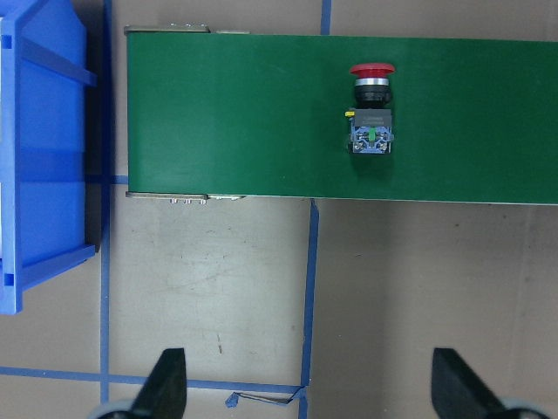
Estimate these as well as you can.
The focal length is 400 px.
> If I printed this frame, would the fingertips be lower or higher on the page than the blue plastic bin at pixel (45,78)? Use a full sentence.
The fingertips are lower in the frame.
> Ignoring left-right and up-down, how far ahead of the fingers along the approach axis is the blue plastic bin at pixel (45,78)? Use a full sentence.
Along the gripper's pointing direction, the blue plastic bin at pixel (45,78) lies ahead of the fingertips by 0.223 m.
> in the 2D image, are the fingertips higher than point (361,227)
No.
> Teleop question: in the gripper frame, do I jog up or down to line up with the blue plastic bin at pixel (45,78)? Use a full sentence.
In the tool frame, pointing straight at the blue plastic bin at pixel (45,78) requires the gripper to move up.
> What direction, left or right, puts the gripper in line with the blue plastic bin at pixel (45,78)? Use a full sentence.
In the photo, the blue plastic bin at pixel (45,78) is found to the left of the gripper.
